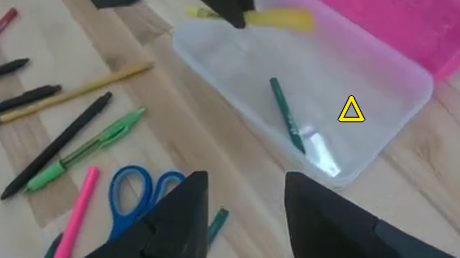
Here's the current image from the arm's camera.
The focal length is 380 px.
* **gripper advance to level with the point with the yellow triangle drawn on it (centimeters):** 24.0
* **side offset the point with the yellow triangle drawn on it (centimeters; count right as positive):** 12.0
